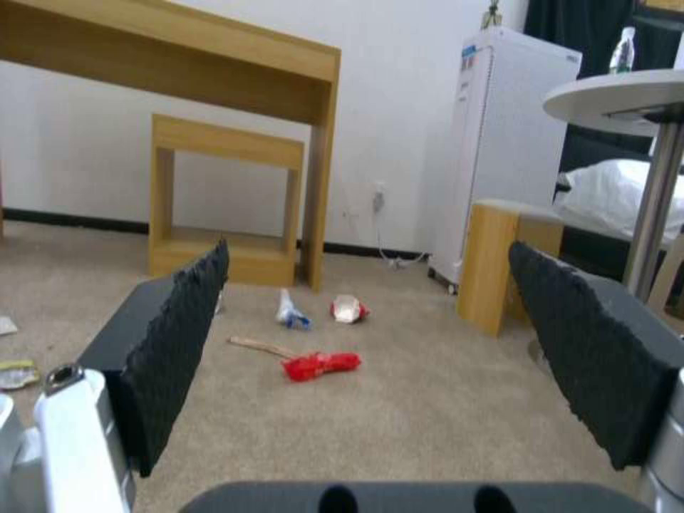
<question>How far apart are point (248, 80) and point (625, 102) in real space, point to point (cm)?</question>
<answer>145.8</answer>
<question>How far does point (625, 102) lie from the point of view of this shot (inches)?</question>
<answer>41.2</answer>
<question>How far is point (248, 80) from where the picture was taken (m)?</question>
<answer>1.598</answer>
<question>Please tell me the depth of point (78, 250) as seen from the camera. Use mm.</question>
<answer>1476</answer>
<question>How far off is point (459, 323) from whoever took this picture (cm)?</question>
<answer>147.8</answer>
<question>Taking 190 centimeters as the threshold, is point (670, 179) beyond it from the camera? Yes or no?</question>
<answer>no</answer>
